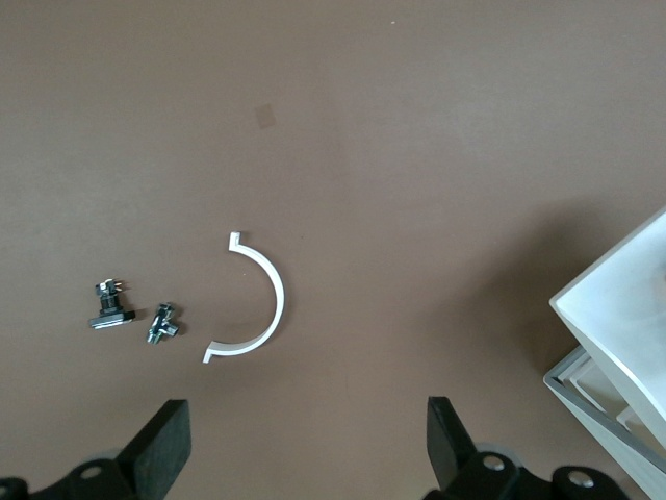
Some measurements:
<question>What's the distance to the surface at <498, 390> from the camera position? Use a full sentence.</question>
<answer>The distance between the camera and the surface at <498, 390> comes out to 0.614 meters.</answer>
<question>The surface at <600, 223> is how far from the camera? Use a full sentence.</question>
<answer>From the lens, the surface at <600, 223> is about 0.585 meters away.</answer>
<question>The surface at <167, 75> is less than 0.2 meters from camera, true?</question>
<answer>No</answer>
<question>am i right that the surface at <560, 71> is further from camera than the surface at <597, 274></question>
<answer>Yes</answer>
